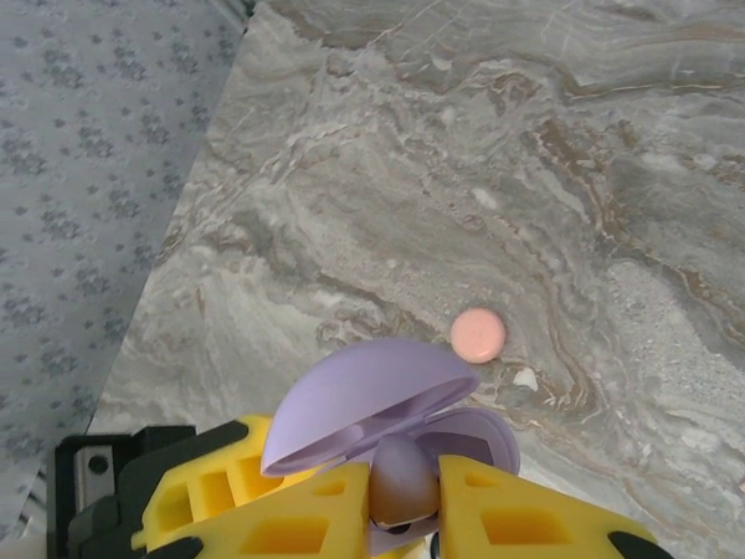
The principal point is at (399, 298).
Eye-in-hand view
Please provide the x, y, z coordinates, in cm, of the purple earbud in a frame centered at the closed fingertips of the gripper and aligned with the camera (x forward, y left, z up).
(-0.4, 0.0, 0.5)
